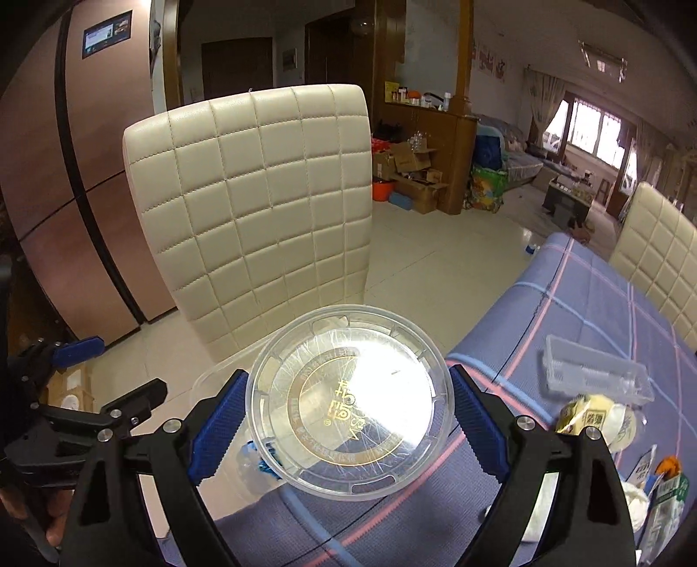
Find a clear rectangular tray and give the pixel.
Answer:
(597,372)

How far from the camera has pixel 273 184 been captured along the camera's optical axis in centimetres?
36.4

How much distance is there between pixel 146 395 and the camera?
117mm

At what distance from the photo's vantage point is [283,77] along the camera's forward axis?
2.703 m

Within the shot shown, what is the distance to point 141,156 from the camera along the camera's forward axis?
21.9 centimetres

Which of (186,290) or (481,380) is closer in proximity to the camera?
(481,380)

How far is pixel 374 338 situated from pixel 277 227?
33.0 centimetres

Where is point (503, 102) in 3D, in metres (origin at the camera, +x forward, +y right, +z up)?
(3.112, 2.686, 3.357)

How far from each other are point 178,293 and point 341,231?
0.298m

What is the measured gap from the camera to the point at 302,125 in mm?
338

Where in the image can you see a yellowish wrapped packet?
[587, 418]

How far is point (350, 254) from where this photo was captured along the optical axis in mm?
527

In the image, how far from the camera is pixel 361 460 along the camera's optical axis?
98mm

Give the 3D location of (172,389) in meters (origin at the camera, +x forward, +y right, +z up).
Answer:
(0.931, -0.761, -0.400)

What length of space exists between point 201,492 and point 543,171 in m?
5.162

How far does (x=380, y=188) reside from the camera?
214.7 cm

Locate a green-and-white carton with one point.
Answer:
(669, 501)

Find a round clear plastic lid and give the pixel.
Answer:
(350, 403)

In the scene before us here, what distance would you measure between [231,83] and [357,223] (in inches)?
144.01

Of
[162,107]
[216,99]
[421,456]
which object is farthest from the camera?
[162,107]

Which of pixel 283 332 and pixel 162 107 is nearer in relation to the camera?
pixel 283 332
